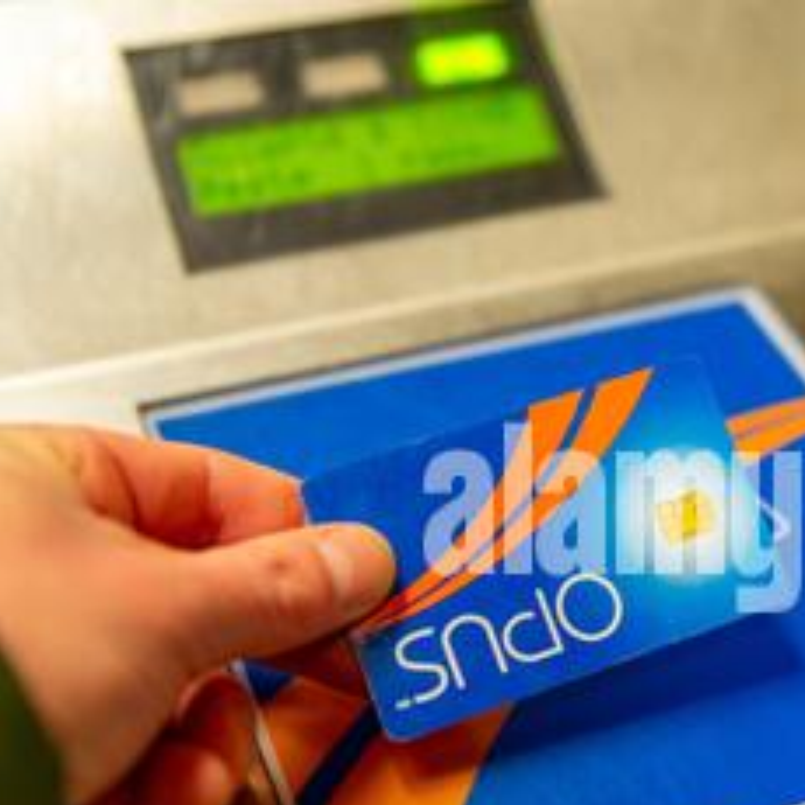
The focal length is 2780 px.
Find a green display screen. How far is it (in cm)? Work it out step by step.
Pixel: (369, 148)
Opposite edges: (183, 176), (554, 120)
Apparent size = √((554 − 183)² + (176 − 120)²) = 375 px
True size ≈ 9.5 cm
Depth = focal length × true size / apparent size = 2780 × 9.5 / 375 = 70.4 cm
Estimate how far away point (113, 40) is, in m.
0.701
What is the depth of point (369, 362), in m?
0.674
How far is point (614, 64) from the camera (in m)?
0.732
